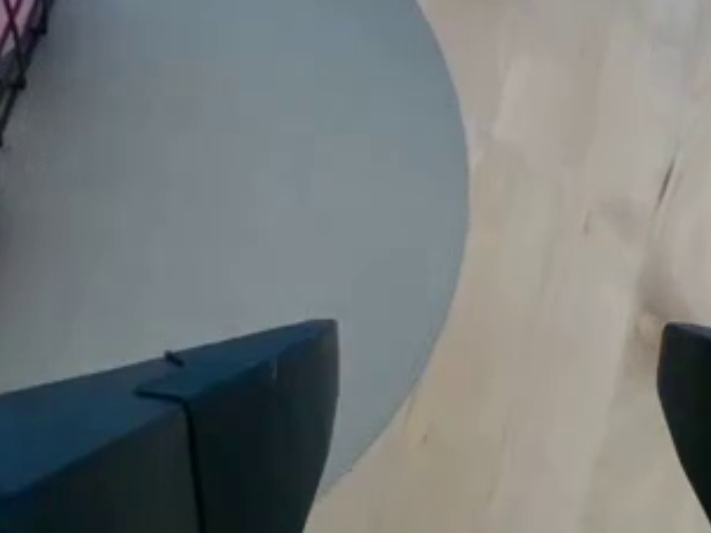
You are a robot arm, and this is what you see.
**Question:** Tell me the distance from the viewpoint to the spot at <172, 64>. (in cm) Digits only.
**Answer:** 36.6

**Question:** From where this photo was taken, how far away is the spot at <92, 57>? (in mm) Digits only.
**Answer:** 362

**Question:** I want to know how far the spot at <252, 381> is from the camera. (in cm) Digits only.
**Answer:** 7.6

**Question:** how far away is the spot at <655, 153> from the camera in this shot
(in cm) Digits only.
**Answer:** 39.0

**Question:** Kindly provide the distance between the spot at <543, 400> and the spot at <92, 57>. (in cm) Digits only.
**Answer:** 26.5

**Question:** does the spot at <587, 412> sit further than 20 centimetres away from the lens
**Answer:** Yes

